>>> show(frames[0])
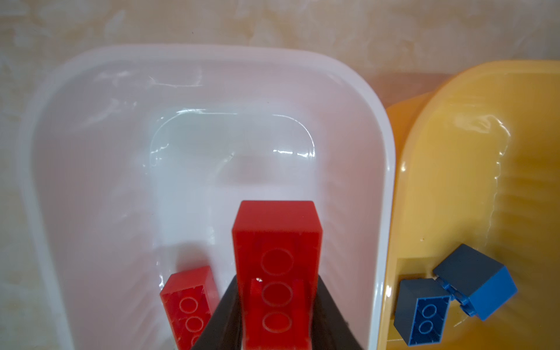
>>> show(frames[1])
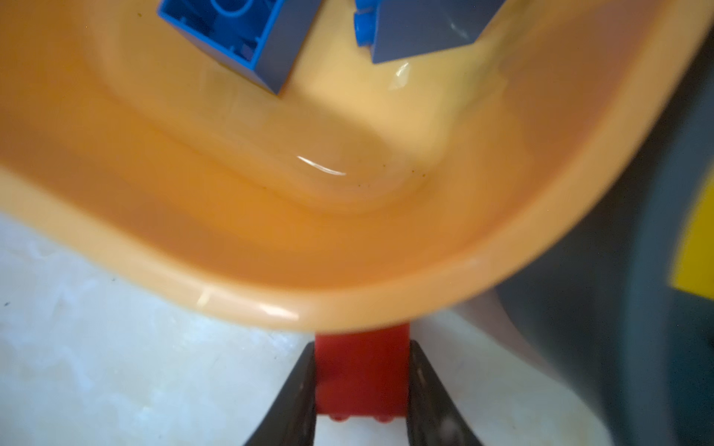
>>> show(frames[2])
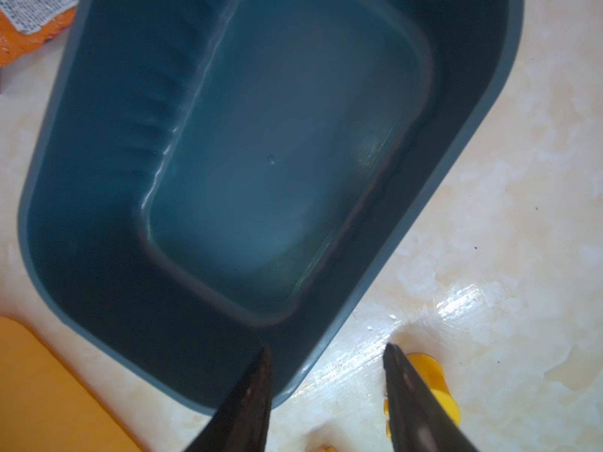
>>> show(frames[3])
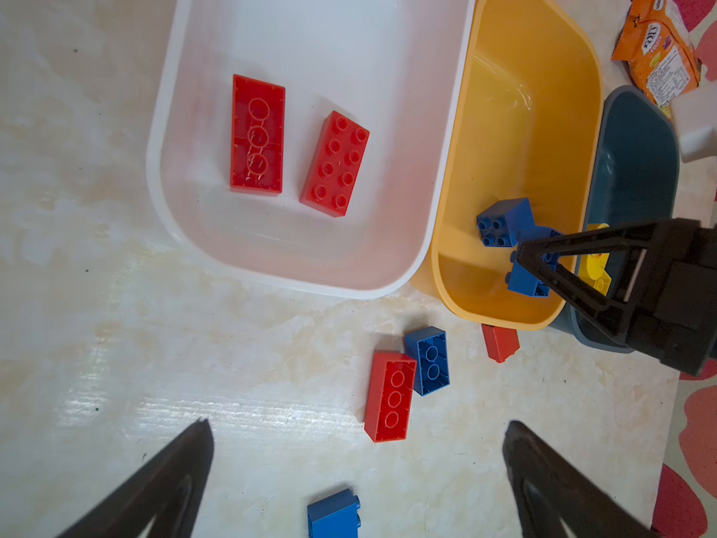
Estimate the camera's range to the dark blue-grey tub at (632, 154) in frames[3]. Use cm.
36.7 centimetres
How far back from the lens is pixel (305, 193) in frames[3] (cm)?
21.3 centimetres
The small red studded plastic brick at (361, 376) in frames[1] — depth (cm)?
8.2 centimetres
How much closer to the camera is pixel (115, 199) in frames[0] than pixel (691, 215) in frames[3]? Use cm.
39.6 centimetres
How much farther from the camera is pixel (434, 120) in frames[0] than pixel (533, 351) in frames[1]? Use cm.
6.0 centimetres
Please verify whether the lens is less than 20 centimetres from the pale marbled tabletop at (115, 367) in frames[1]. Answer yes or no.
Yes
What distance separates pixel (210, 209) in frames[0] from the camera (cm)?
15.4 centimetres
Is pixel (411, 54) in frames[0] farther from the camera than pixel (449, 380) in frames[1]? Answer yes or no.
Yes
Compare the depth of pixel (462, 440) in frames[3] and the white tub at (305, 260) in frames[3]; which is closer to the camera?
The white tub at (305, 260) in frames[3]
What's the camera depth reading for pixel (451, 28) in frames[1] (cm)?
7.8 centimetres
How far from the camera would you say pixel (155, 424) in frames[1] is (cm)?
10.5 centimetres
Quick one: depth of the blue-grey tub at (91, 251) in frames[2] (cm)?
17.4 centimetres
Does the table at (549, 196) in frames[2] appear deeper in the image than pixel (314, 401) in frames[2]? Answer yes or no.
No
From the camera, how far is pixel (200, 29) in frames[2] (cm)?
15.4 centimetres
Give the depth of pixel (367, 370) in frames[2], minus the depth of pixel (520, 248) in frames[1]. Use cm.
16.1 centimetres
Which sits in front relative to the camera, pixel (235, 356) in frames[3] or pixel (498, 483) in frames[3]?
Pixel (235, 356) in frames[3]
